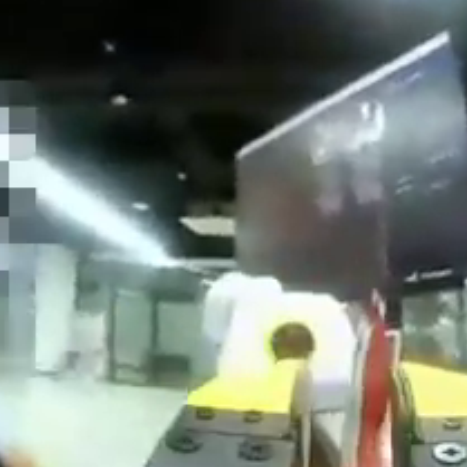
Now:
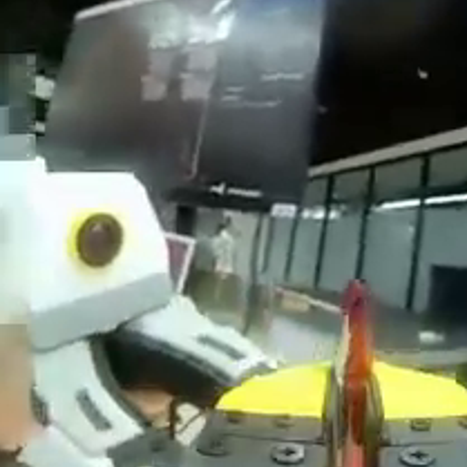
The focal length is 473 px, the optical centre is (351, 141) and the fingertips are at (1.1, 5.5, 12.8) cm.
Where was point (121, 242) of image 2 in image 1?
[313, 344]
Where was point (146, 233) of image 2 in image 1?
[335, 332]
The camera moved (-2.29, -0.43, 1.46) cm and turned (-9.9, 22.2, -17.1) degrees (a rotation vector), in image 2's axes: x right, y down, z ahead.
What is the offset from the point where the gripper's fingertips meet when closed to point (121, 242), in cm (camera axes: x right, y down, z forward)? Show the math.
Match in image 1: (313, 344)
Lens distortion: too large to triangulate
Estimated depth ≈ 17.1 cm
Right of the camera ≈ -9.2 cm
Down from the camera ≈ 4.0 cm
Offset = (right, down, depth) - fingertips = (-9.2, 4.0, 17.1) - (1.1, 5.5, 12.8) = (-10.3, -1.5, 4.3) cm
If I closed now, would that point be between the fingertips? no
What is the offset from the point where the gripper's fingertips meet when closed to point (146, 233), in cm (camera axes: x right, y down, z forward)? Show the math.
Match in image 1: (335, 332)
Lens distortion: too large to triangulate
Estimated depth ≈ 18.1 cm
Right of the camera ≈ -8.5 cm
Down from the camera ≈ 3.8 cm
Offset = (right, down, depth) - fingertips = (-8.5, 3.8, 18.1) - (1.1, 5.5, 12.8) = (-9.6, -1.7, 5.3) cm
If I closed now, would that point be between the fingertips? no
